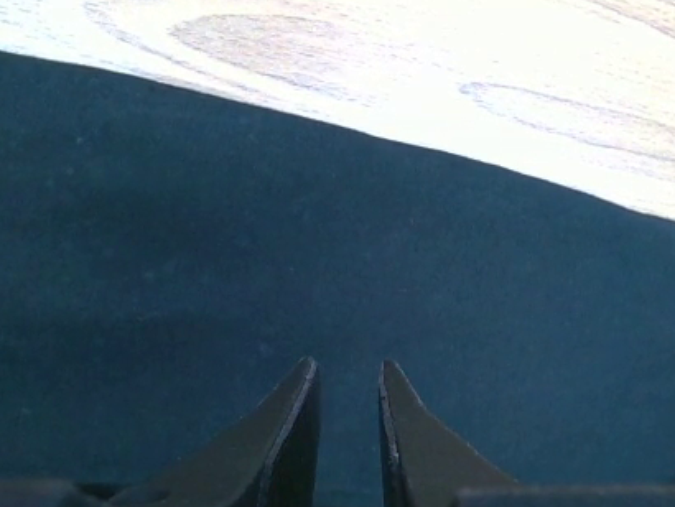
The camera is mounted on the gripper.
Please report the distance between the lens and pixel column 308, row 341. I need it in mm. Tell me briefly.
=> In camera coordinates, pixel column 308, row 341 has a depth of 209 millimeters.
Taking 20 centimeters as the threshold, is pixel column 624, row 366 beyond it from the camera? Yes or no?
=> Yes
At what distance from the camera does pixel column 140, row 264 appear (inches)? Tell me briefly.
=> Seen from the camera, pixel column 140, row 264 lies at a depth of 7.5 inches.
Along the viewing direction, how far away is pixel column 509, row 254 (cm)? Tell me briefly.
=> Relative to the camera, pixel column 509, row 254 sits at a depth of 23.2 centimeters.
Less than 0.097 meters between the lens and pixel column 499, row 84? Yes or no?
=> No
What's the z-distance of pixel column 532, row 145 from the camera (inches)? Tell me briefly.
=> Pixel column 532, row 145 lies at roughly 9.2 inches from the camera.
